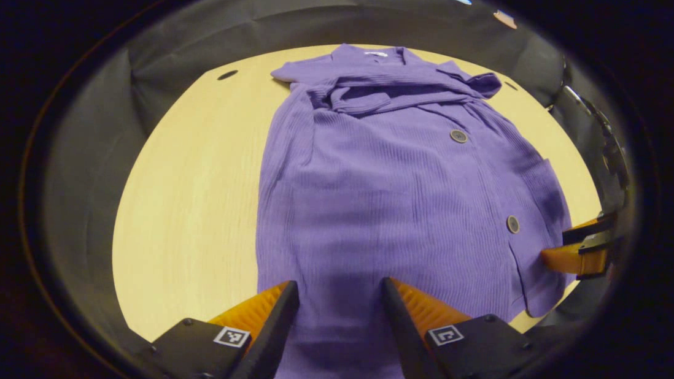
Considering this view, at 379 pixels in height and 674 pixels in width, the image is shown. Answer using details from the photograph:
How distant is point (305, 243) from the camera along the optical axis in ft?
0.507

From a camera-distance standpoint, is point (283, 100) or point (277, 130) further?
point (283, 100)

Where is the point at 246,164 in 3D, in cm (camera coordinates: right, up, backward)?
(-10.6, 3.5, -21.2)

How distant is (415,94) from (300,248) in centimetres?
27.9

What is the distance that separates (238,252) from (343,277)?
0.101 m

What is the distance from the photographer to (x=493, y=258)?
132 mm

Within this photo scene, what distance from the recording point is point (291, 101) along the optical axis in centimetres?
21.5

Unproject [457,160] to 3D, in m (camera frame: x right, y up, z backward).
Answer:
(0.138, 0.040, -0.194)

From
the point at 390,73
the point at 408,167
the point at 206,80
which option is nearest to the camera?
the point at 408,167

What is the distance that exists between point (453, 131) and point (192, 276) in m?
0.370

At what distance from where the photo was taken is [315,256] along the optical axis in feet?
0.483

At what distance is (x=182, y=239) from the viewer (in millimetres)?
165

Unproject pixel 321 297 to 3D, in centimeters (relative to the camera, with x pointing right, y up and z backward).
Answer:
(-1.2, -9.3, -12.9)

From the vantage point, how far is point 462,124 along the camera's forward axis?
0.737 feet

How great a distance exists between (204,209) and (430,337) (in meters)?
0.235

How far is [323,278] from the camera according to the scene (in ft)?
0.447

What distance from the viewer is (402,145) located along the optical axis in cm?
20.2

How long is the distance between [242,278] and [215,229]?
0.216ft

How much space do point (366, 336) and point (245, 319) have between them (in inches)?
3.64

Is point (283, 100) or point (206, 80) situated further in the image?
point (206, 80)

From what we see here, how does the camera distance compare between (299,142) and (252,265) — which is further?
(299,142)

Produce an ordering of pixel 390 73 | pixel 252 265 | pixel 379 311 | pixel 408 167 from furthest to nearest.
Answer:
pixel 390 73
pixel 408 167
pixel 252 265
pixel 379 311

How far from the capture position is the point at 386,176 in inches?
7.25
